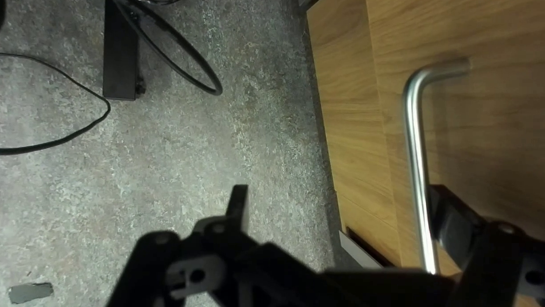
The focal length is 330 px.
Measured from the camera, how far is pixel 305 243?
0.997 m

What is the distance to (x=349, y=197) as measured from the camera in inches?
31.00

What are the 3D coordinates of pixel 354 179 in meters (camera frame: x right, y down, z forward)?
(0.184, 0.058, 0.733)

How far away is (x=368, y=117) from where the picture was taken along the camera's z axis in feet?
2.016

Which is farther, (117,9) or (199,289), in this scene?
(117,9)

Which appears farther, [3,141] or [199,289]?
[3,141]

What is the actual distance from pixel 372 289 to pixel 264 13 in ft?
2.904

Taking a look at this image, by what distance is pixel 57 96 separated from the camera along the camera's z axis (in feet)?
2.590

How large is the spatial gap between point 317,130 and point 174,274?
86.8cm

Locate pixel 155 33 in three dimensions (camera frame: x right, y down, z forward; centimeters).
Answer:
(-29.5, -30.0, 81.8)

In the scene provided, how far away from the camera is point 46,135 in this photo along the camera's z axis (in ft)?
2.610

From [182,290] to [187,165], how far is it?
31.21 inches

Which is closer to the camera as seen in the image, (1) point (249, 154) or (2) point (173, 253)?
(2) point (173, 253)

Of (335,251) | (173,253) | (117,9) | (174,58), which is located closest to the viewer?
(173,253)

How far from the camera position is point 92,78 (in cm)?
80.1

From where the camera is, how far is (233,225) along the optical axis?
0.120 meters

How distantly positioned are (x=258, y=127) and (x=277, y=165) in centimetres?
12.3

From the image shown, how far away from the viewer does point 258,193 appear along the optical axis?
36.91 inches

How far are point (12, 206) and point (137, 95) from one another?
1.364ft

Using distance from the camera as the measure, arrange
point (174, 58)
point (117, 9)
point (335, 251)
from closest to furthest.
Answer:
point (117, 9)
point (174, 58)
point (335, 251)

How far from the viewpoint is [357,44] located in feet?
1.923

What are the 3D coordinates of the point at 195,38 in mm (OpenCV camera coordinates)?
(-200, -296, 840)

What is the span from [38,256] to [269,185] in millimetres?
621
